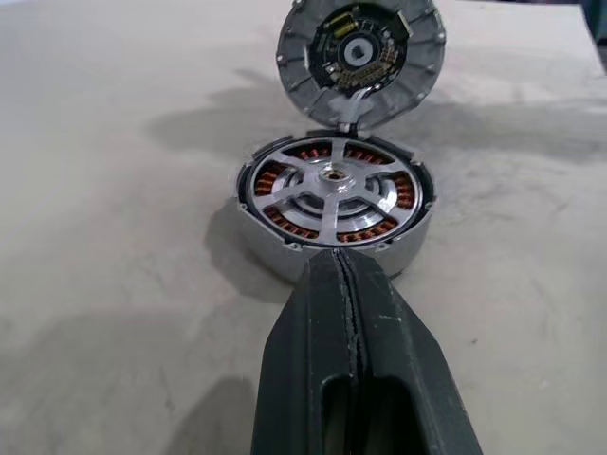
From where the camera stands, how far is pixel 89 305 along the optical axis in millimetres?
163

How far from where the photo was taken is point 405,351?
0.201ft

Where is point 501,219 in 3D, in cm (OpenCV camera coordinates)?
(10.4, -0.5, 19.3)

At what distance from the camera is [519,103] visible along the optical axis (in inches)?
11.17

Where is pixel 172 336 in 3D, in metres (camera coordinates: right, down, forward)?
(-0.053, 0.044, 0.151)

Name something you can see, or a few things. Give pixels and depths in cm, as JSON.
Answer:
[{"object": "motor housing", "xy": [284, 248], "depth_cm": 14.5}, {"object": "lid", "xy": [361, 53], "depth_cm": 19.8}, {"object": "spoked rotor", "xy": [334, 187], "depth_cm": 16.8}]

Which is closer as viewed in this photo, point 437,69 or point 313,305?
point 313,305

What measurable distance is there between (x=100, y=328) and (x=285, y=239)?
0.284 ft

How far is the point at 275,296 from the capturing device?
0.536 ft

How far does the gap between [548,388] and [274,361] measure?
0.12 metres

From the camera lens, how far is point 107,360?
5.68 inches

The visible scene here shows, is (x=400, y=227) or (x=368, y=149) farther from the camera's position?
(x=368, y=149)

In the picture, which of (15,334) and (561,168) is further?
(561,168)

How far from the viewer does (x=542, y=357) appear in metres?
0.14

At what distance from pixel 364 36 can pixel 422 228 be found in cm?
11.0

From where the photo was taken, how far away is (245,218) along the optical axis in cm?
15.9

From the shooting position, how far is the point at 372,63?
198 millimetres

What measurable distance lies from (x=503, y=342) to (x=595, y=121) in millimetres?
210
